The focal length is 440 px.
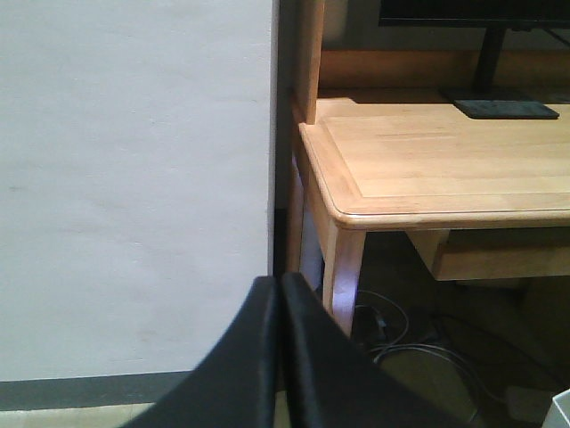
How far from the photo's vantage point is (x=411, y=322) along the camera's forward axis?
4.529 feet

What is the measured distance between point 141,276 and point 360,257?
50.6 cm

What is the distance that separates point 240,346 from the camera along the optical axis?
8.2cm

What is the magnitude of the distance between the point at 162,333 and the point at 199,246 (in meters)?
0.245

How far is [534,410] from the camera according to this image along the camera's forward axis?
1.118 meters

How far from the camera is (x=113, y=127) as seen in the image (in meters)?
0.743

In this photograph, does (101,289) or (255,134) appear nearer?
(255,134)

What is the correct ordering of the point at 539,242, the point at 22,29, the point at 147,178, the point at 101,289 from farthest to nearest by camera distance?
the point at 101,289
the point at 147,178
the point at 22,29
the point at 539,242

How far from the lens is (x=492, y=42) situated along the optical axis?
0.892m

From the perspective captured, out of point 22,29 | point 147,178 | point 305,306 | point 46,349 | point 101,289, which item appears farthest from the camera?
point 46,349

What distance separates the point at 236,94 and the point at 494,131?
17.45 inches

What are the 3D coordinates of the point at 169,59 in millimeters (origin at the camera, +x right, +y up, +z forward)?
(-167, 213, 696)

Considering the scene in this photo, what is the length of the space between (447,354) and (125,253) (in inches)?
37.72

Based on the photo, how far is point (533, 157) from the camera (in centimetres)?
67.6

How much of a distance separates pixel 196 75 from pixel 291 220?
441 mm

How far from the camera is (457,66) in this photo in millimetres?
972

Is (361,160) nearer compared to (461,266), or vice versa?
(461,266)

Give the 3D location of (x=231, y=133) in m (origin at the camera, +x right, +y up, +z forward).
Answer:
(-0.078, 0.107, 0.766)

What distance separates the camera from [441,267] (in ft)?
1.944

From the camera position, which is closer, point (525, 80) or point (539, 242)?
point (539, 242)

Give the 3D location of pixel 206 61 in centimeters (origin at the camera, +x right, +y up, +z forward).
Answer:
(-11.0, 21.2, 70.2)

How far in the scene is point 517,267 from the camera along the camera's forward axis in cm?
59.7

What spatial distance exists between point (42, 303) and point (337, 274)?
64.5 centimetres
